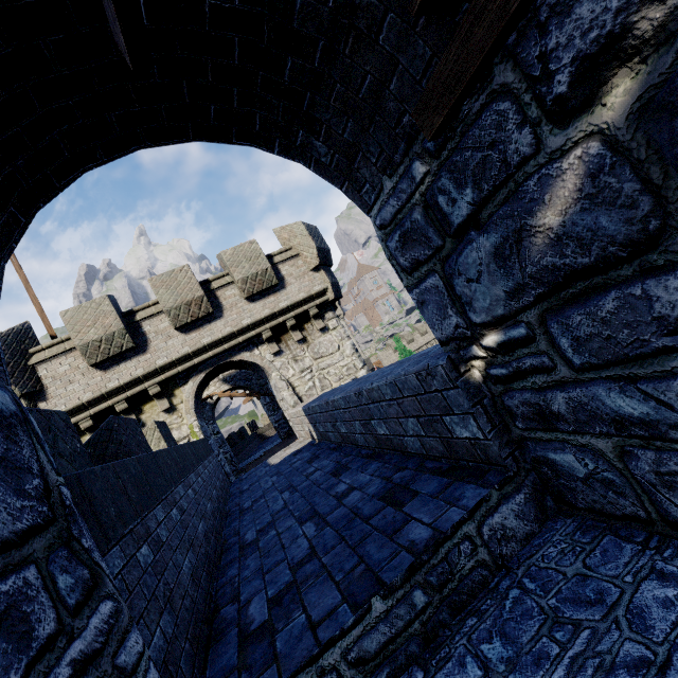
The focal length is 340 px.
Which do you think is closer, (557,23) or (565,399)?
(557,23)

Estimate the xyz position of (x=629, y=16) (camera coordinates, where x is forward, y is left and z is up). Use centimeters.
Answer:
(120, -103, 114)

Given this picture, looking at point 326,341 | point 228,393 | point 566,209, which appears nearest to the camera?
point 566,209

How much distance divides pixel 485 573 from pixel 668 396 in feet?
5.53

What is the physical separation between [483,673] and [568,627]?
0.53 meters

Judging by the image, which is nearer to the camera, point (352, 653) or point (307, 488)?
point (352, 653)

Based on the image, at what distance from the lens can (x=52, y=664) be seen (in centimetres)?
130

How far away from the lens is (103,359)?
10.3 metres

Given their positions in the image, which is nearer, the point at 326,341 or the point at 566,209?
the point at 566,209

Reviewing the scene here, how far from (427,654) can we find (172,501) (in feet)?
10.2

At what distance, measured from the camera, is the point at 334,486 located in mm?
4859

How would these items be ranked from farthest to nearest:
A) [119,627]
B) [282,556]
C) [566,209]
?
1. [282,556]
2. [119,627]
3. [566,209]

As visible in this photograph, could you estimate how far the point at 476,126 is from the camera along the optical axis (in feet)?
6.03

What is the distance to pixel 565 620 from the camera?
74.9 inches

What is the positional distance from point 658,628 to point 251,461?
1898 cm

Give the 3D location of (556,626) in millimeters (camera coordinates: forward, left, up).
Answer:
(1896, -1217, -1608)

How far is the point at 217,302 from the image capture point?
468 inches

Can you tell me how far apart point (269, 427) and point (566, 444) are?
2920cm

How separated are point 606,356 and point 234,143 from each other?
310 cm

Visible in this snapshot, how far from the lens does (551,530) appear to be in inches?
100

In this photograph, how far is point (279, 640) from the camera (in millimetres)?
2320

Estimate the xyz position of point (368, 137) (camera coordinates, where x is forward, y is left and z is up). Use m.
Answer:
(2.48, -0.21, 1.48)

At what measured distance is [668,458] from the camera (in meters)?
1.79
